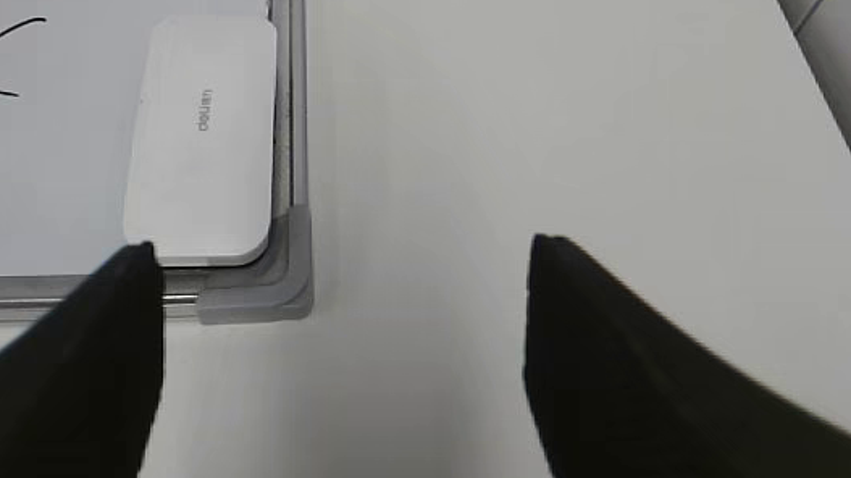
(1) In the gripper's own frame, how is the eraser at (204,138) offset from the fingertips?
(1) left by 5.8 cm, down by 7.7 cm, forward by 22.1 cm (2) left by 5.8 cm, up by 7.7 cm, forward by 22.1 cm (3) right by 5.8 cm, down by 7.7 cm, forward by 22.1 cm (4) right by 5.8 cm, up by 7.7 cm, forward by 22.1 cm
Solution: (1)
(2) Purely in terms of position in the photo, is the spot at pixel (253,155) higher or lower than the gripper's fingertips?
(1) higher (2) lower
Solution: (1)
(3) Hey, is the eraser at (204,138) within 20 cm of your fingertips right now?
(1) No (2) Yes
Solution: (1)
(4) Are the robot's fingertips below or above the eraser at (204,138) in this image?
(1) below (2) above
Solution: (1)
